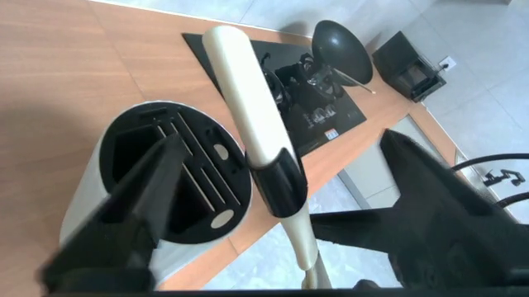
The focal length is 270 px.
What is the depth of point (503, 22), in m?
1.466
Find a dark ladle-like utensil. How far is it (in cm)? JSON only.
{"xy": [339, 45], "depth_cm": 101.8}
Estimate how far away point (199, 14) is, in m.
0.742
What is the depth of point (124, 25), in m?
0.548
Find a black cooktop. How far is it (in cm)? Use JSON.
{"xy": [331, 124], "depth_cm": 85.8}
